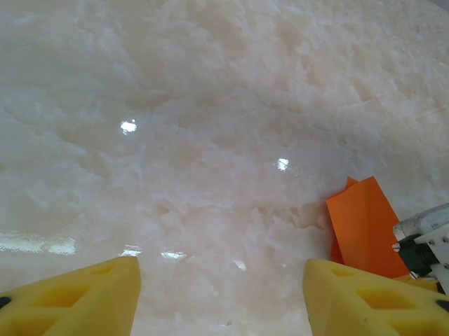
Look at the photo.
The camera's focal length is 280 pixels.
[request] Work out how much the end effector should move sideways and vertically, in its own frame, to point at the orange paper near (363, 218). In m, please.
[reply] It's 0.133 m right and 0.082 m down in the gripper's frame.
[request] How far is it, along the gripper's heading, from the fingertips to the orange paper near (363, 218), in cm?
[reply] 14.3 cm ahead.
